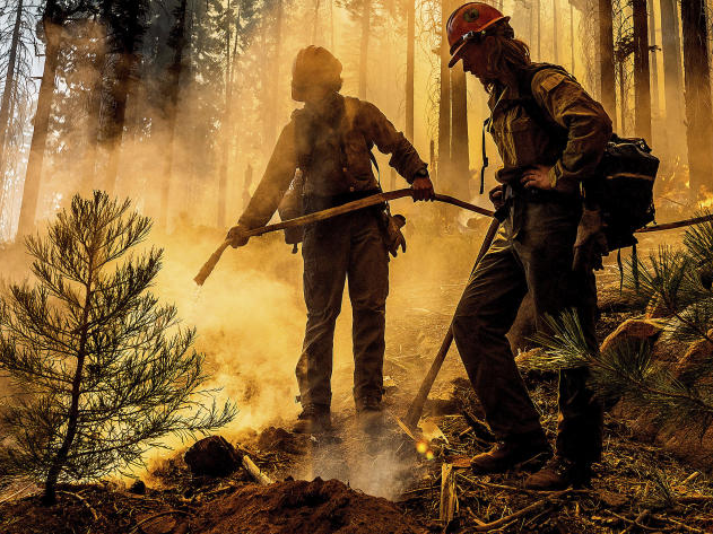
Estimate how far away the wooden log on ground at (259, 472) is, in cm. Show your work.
Endpoints: (241, 455), (269, 484)
Actual size ≈ 25.0 cm
Apparent size = sqrt((269 - 241)^2 + (484 - 455)^2) = 40 px
Focal length ≈ 510 px
Distance = focal length * actual size / apparent size = 510 * 25.0 / 40 = 318.8 cm
